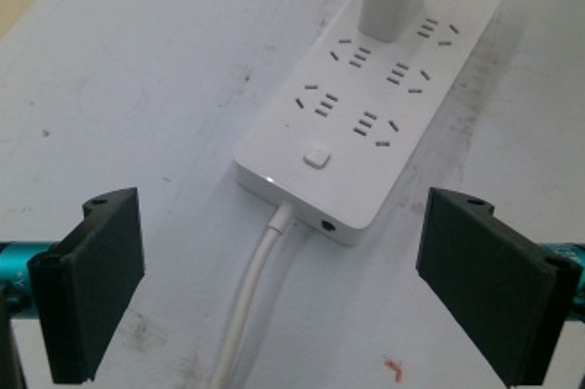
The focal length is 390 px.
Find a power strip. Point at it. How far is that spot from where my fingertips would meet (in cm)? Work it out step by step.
Where the fingertips would meet: pixel (279, 232), depth ≈ 11.4 cm
Power strip: pixel (325, 148), depth ≈ 21.6 cm
Forward = object depth − fingertip depth = 21.6 − 11.4 = 10.2 cm
Right of the fingertips ≈ 3.5 cm
Down from the fingertips ≈ -4.0 cm
Distance = √(forward² + right² + down²) = √(10.2² + 3.5² + (-4.0)²) = 11.5 cm
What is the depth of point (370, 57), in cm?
24.0
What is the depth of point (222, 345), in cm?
21.1
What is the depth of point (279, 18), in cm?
29.8
